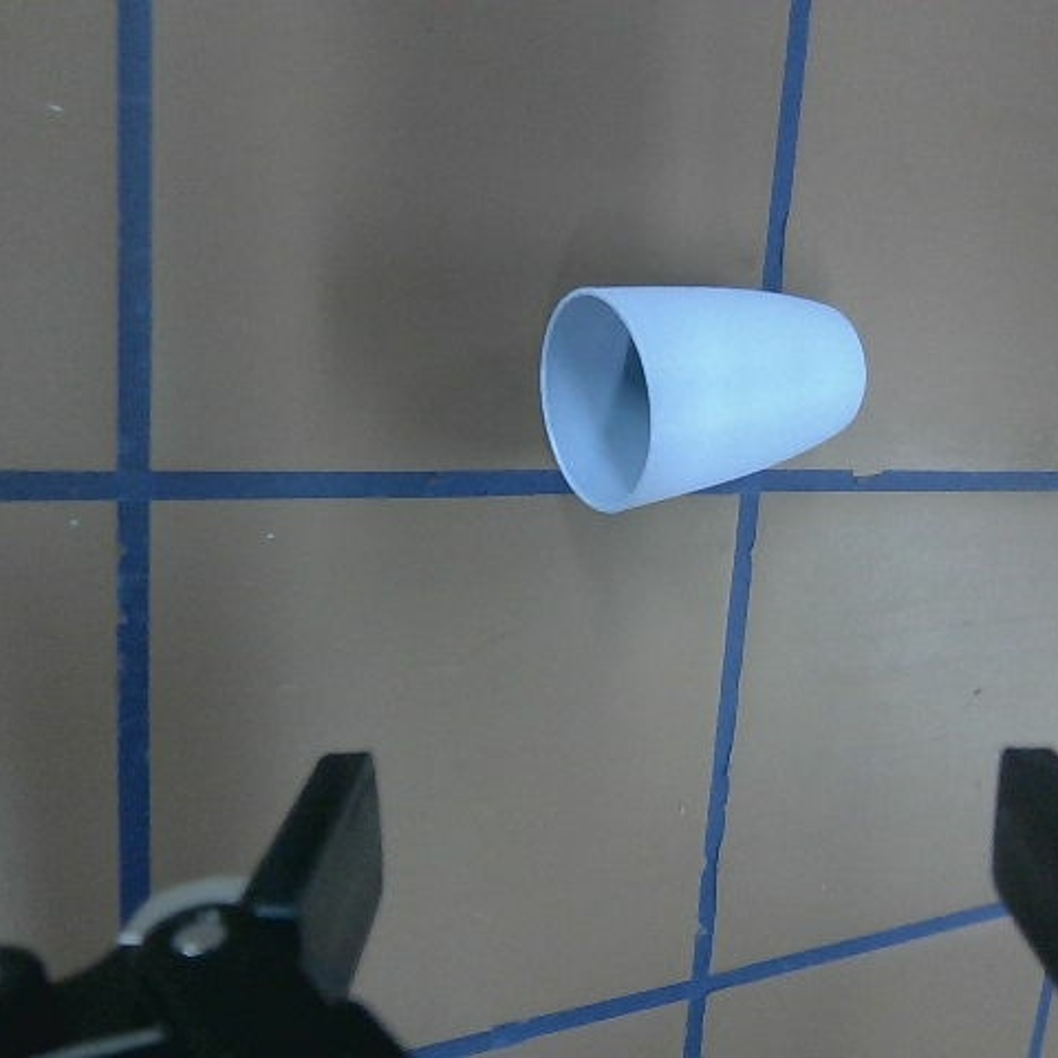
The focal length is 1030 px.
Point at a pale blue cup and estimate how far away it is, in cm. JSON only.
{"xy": [677, 391], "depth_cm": 34.6}
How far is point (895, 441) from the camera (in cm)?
48.3
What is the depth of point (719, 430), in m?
0.358
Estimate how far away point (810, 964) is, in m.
0.526
